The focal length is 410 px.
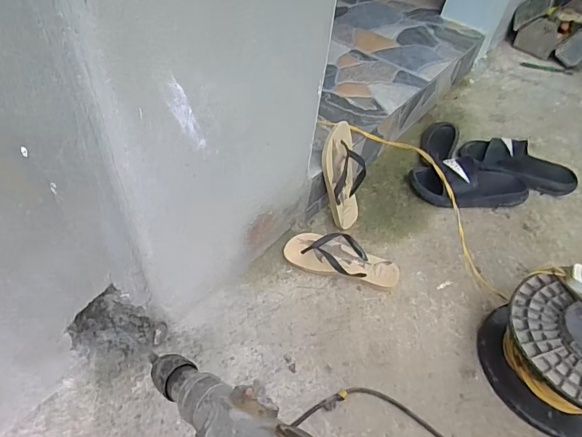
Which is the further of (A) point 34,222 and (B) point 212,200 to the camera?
(B) point 212,200

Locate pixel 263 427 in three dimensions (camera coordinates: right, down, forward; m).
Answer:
(-0.028, 0.207, 0.405)

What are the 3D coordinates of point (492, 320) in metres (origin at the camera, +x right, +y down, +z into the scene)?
(0.366, 0.185, 0.765)

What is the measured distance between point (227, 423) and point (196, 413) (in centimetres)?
5.4

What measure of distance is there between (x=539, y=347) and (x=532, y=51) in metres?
1.190

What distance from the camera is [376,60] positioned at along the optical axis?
1.114m

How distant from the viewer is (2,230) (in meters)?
0.403

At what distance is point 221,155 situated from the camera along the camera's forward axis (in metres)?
0.538

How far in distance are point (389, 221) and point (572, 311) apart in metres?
0.376

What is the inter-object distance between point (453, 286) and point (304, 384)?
36.9cm

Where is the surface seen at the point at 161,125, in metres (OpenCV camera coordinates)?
(-0.138, -0.099, 0.429)

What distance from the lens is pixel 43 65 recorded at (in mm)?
352

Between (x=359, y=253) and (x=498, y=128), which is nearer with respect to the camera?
(x=359, y=253)

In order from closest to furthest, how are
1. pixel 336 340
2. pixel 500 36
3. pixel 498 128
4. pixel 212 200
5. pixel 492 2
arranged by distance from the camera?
pixel 212 200, pixel 336 340, pixel 498 128, pixel 492 2, pixel 500 36

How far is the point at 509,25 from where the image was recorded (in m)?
1.480

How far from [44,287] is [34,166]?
165 millimetres

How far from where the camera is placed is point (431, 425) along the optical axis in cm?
65.3

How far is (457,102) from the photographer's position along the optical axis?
1251 mm

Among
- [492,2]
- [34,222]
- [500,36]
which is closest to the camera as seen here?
[34,222]

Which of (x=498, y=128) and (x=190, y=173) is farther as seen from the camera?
(x=498, y=128)

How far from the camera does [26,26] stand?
0.326m

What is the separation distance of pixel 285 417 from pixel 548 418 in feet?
1.361

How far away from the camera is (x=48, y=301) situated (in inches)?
19.70
